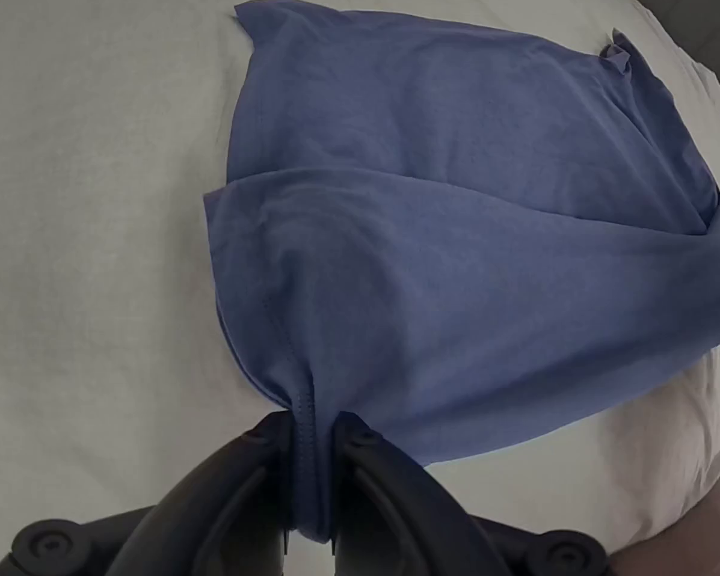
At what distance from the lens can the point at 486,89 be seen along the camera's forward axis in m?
0.237

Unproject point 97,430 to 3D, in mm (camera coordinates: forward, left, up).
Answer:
(140, 141, -82)

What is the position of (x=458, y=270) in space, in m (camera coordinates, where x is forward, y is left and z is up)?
(0.184, -0.055, 0.009)

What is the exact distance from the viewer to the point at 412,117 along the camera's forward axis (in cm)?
21.3

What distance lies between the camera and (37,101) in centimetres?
17.1

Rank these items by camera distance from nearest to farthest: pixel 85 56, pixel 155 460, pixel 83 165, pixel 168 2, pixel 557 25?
1. pixel 155 460
2. pixel 83 165
3. pixel 85 56
4. pixel 168 2
5. pixel 557 25

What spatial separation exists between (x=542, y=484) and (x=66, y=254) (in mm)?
337

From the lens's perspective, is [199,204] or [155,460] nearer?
[155,460]

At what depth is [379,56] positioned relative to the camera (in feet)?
0.735

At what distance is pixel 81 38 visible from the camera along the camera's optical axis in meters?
0.195

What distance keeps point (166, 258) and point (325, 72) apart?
0.167m

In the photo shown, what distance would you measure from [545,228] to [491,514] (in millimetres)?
186

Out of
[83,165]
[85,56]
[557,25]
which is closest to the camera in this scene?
[83,165]

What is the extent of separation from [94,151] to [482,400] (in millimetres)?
293

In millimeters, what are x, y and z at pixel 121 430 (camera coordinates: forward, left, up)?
(143, 126, -80)

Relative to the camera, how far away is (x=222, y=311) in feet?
0.522

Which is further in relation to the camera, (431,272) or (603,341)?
(603,341)

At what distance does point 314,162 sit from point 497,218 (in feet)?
0.381

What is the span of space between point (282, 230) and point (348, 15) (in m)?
0.218

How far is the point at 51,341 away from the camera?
0.469 feet

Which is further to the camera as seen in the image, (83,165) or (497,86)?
(497,86)

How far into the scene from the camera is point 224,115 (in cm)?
19.7

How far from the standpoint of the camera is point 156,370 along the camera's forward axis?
6.12 inches
